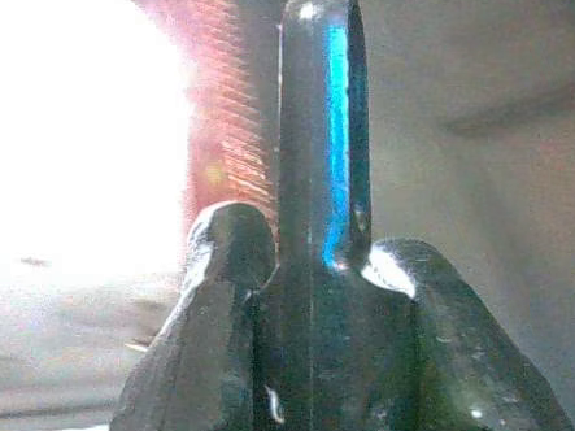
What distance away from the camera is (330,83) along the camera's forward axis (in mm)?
76

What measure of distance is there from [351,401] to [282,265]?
0.065ft

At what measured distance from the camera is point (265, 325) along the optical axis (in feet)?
0.232

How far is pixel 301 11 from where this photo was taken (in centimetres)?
7.9

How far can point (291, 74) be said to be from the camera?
0.258ft

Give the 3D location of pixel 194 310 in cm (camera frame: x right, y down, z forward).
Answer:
(-1.1, 1.1, 6.3)

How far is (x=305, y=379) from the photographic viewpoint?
6.6 centimetres

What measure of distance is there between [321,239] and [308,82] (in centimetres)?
2.3

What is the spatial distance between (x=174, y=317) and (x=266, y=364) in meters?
0.014

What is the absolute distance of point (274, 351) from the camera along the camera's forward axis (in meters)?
0.069

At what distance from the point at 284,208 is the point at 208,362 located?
0.025 meters

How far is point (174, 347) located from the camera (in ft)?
0.196

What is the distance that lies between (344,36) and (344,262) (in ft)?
0.108

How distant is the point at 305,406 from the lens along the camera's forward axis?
0.065 metres

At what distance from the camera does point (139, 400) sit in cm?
5.8

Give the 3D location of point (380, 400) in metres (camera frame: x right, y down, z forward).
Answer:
(0.011, 0.023, 0.065)

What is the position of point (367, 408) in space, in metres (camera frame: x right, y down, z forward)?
(0.010, 0.024, 0.064)
